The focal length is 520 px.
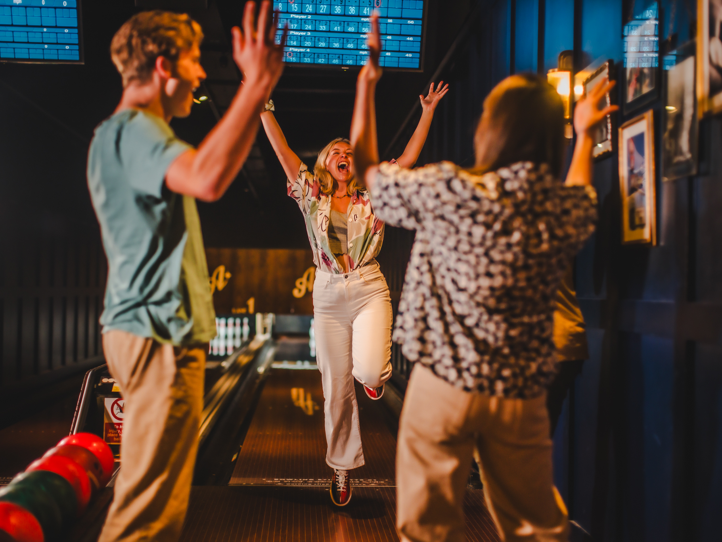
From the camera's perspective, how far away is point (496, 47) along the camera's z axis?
10.4ft

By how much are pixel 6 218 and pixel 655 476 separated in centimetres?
637

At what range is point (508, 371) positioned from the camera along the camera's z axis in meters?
1.11

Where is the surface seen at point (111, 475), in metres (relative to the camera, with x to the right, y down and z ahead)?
(-1.20, 0.98, 2.50)

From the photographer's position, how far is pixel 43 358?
6.26m

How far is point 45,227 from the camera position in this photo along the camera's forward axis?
6.54 meters

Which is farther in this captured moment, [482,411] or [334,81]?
[334,81]

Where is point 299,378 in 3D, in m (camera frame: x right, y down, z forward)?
(-0.89, 1.56, 7.59)

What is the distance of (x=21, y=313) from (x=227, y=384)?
2.41 m

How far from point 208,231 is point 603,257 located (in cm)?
1036

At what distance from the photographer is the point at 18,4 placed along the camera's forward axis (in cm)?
309

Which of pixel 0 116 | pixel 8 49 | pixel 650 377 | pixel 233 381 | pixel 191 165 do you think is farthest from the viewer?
pixel 233 381

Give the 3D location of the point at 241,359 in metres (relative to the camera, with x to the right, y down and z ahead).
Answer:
(-1.99, 1.46, 8.66)

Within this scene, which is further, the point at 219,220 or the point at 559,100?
the point at 219,220

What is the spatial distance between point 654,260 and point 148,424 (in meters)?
1.61

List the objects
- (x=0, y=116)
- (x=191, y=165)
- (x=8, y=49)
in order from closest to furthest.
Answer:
1. (x=191, y=165)
2. (x=8, y=49)
3. (x=0, y=116)

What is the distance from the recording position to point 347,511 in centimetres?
250

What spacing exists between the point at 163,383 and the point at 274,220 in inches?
431

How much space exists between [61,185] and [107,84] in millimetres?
2527

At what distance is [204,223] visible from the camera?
11.4m

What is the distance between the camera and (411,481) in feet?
3.82

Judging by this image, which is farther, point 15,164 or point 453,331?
point 15,164

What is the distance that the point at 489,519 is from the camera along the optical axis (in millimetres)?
2377
